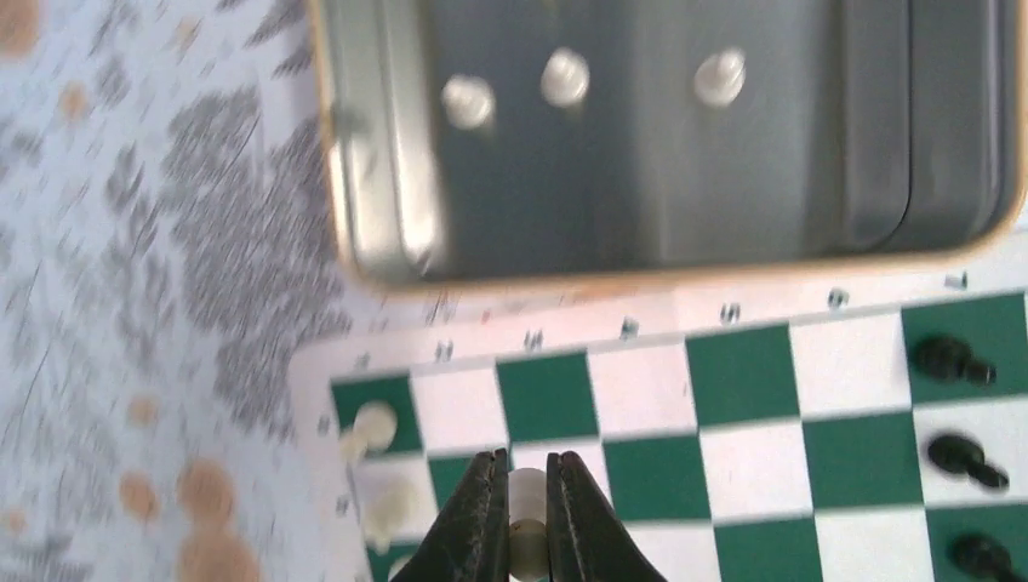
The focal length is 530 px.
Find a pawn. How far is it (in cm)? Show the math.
Pixel: (943, 358)
Edge pixels: (948, 382), (962, 341)
Size in pixels = √((962 - 948)² + (382 - 341)²) = 43 px
Actual size ≈ 1.5 cm
Depth = focal length · actual size / size in pixels = 530 · 1.5 / 43 = 18.5 cm
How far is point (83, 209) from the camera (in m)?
0.242
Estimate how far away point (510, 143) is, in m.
0.199
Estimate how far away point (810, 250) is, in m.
0.184
